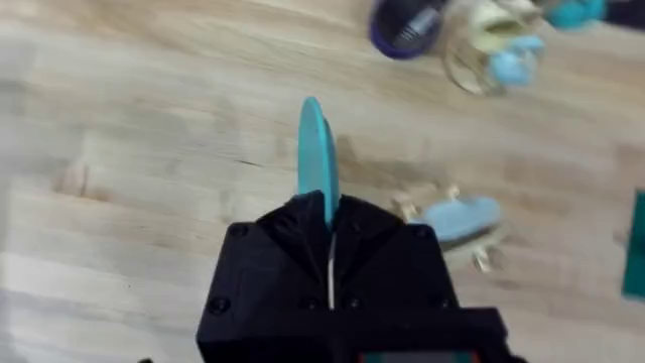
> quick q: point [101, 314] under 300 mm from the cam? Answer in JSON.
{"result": false}
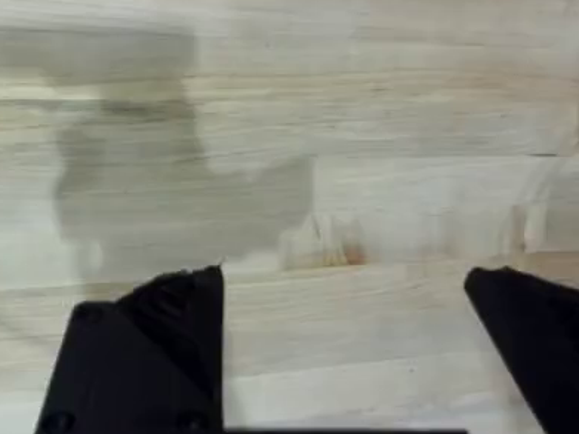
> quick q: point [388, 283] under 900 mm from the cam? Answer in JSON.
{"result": true}
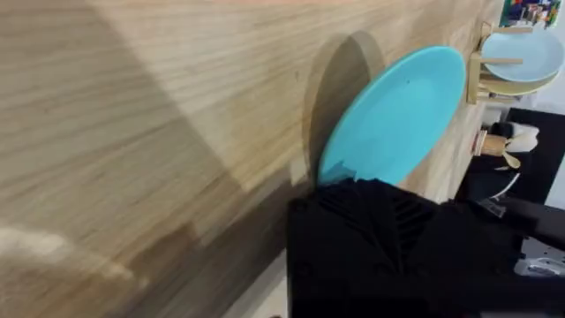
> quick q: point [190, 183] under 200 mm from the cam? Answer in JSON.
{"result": true}
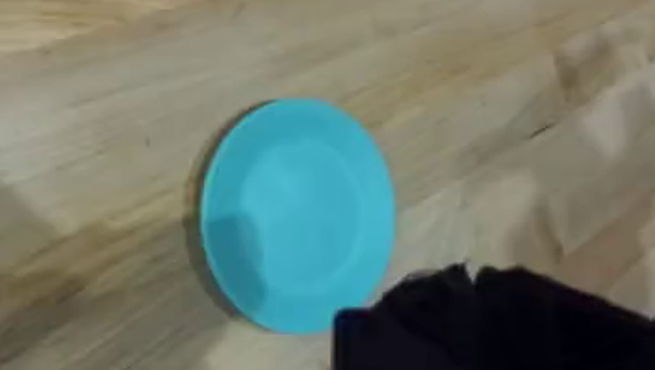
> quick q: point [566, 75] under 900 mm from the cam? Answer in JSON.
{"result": true}
